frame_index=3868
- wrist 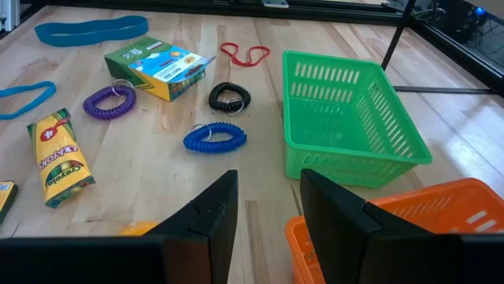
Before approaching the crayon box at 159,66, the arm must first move 11.9 centimetres to the left and 3.2 centimetres up.
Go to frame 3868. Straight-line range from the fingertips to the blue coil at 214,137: 16.2 centimetres.
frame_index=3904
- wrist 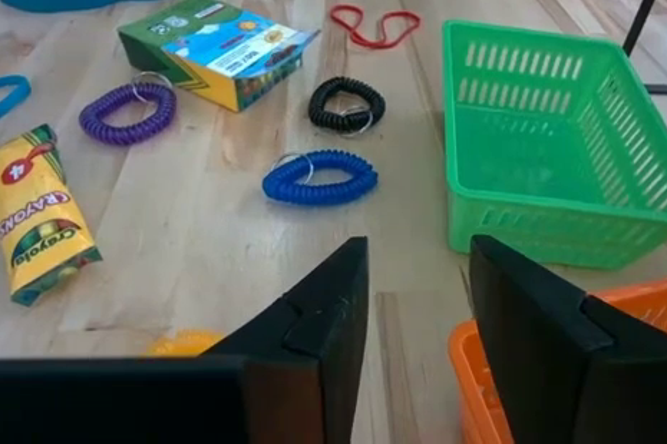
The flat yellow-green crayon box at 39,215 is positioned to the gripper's left.
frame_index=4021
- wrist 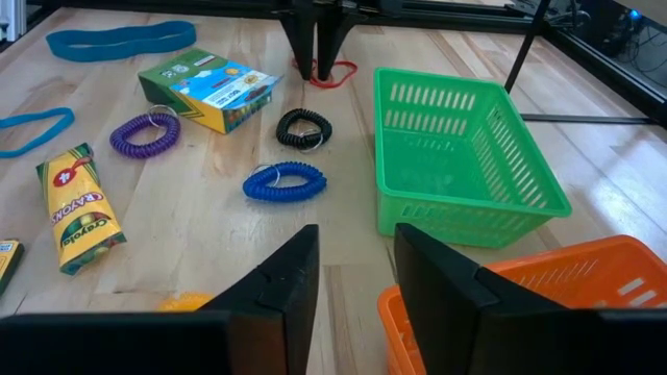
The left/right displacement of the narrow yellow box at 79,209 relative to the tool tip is 16.1 centimetres to the left.
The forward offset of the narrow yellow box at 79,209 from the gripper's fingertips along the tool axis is 8.7 centimetres.
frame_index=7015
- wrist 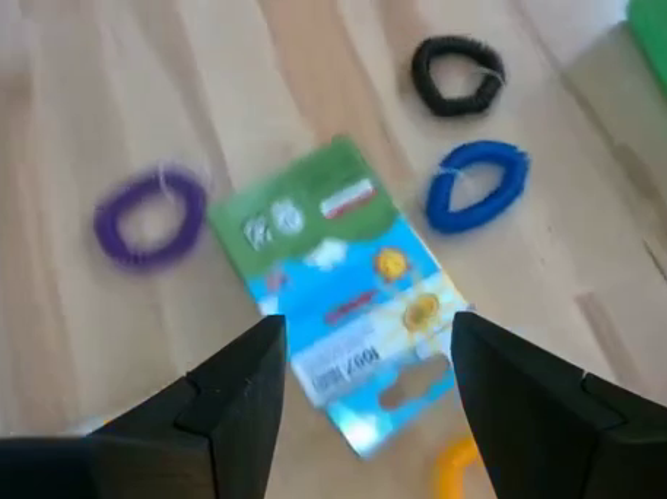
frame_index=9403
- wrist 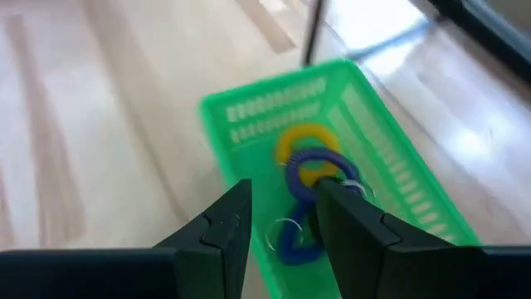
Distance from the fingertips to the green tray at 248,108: 9.4 centimetres.
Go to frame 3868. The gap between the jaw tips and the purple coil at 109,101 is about 25.4 centimetres.
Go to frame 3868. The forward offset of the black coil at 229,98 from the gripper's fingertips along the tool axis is 21.5 centimetres.
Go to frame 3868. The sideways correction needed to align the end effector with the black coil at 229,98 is 3.8 centimetres to the left.
